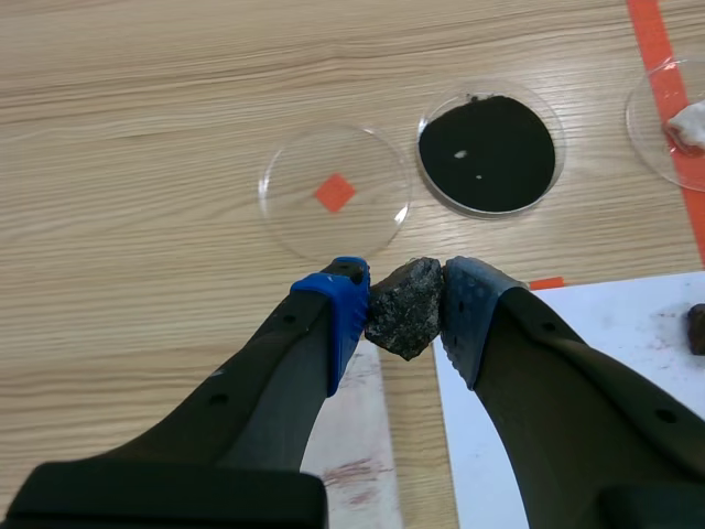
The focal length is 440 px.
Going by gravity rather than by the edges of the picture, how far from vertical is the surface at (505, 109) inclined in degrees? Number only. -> 88
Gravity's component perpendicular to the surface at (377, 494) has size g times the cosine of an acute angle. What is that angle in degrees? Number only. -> 3
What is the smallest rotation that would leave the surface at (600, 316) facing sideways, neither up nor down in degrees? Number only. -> 90
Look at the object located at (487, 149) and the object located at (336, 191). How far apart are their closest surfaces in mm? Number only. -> 41
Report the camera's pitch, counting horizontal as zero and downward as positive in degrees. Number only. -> 76
